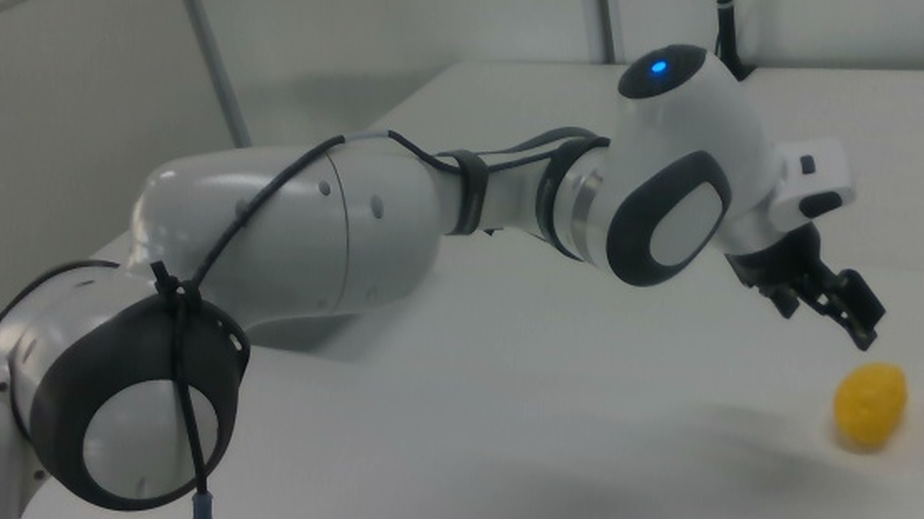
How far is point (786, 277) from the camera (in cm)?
86.3
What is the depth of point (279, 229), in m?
0.593
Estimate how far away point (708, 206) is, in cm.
75.2
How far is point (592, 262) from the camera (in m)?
0.784
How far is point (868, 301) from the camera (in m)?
0.865
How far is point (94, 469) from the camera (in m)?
0.521
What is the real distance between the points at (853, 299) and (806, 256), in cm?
5.4
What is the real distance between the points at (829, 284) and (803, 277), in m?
0.023
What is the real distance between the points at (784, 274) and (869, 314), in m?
0.086
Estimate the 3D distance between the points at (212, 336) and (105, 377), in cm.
6.3
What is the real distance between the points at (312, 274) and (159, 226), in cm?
9.1
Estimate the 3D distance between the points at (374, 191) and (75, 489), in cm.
23.5
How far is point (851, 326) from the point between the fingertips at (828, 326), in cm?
7.3
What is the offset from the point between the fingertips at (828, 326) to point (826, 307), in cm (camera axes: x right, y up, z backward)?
-2.3, 1.9, 7.2
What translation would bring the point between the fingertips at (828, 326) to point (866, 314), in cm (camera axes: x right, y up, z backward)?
0.7, 1.4, 8.4
